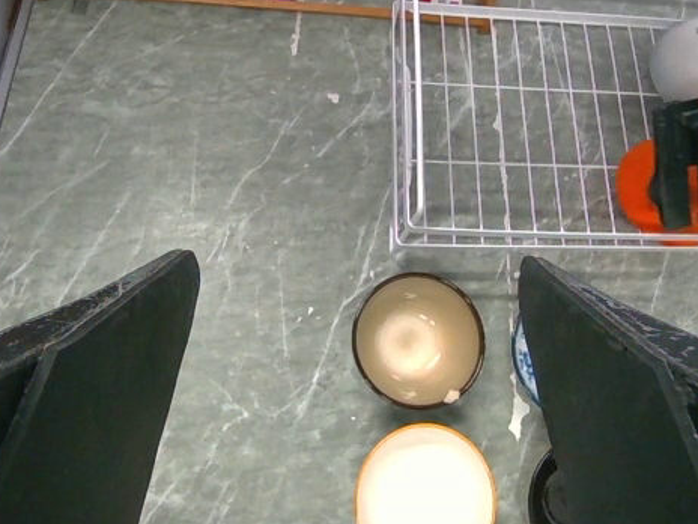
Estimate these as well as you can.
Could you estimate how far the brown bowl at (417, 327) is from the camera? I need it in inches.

21.3 inches

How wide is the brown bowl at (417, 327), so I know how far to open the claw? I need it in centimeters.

11.2 centimeters

